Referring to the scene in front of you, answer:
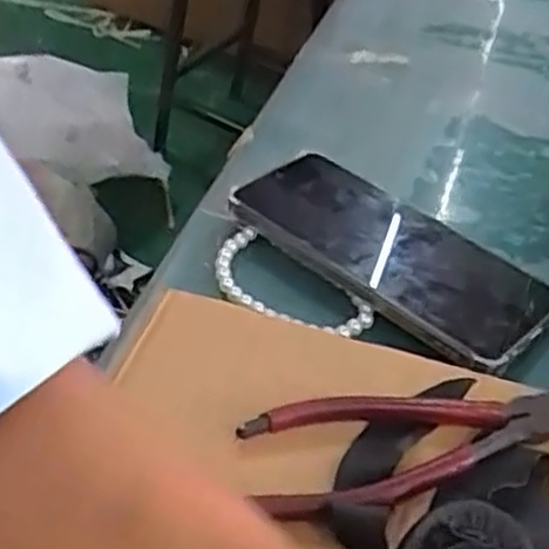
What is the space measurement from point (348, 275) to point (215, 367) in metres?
0.079

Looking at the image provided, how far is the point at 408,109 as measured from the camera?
1.868 feet

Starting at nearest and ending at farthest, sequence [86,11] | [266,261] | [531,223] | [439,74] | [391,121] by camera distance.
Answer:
1. [266,261]
2. [531,223]
3. [391,121]
4. [439,74]
5. [86,11]

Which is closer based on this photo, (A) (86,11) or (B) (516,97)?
(B) (516,97)

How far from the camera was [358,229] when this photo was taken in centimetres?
43.5

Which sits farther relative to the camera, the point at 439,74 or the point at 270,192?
the point at 439,74

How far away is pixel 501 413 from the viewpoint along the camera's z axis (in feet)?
1.121

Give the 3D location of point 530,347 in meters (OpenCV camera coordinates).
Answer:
(0.118, 0.035, 0.390)

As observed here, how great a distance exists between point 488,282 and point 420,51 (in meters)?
0.283

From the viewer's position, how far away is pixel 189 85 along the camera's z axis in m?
2.083

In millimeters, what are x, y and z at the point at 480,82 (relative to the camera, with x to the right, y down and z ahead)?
(145, -135, 616)

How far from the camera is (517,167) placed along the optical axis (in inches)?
21.00

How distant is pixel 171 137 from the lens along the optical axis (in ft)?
6.393

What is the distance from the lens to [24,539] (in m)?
0.207

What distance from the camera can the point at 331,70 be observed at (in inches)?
24.04

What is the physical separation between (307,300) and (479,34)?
1.129 feet

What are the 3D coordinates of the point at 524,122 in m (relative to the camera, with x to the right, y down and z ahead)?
(0.164, -0.099, 0.572)

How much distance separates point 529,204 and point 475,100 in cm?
12.5

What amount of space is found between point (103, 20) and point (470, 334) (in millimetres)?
2396

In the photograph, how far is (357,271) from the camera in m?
0.407

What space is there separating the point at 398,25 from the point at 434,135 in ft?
0.515

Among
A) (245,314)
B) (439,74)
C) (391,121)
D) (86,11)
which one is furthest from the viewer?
(86,11)

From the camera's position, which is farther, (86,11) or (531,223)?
(86,11)
